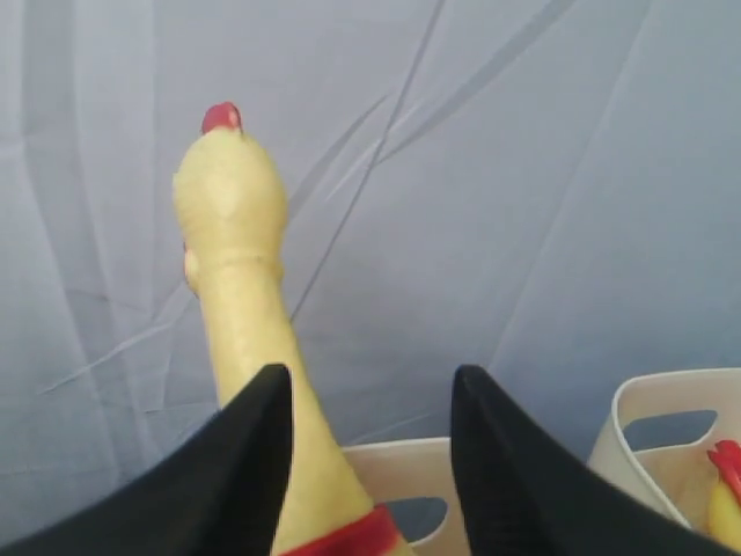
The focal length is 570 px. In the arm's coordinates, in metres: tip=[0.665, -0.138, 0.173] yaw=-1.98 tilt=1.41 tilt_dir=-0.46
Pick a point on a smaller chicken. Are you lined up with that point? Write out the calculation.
Smaller chicken: at (724, 509)
Going straight down, the gripper lands at: (321, 539)
Offset right in the picture ≈ 0.223 m
Offset up in the picture ≈ 0.101 m
Picture right, in the arm's axes = (cos(yaw), sin(yaw)) = (cos(-1.98), sin(-1.98)) = (-0.398, -0.917)
Picture up, in the arm's axes = (-sin(yaw), cos(yaw)) = (0.917, -0.398)
Move = offset right · picture right + offset up · picture up = 0.223 · (-0.398, -0.917) + 0.101 · (0.917, -0.398) = (0.004, -0.245) m
Goal = tip + move = (0.665, -0.138) + (0.004, -0.245) = (0.669, -0.383) m
Distance to move = √(0.004² + (-0.245)²) = 0.245 m
Lined up (within 0.02 m)? 0.245 ≥ 0.02, so no
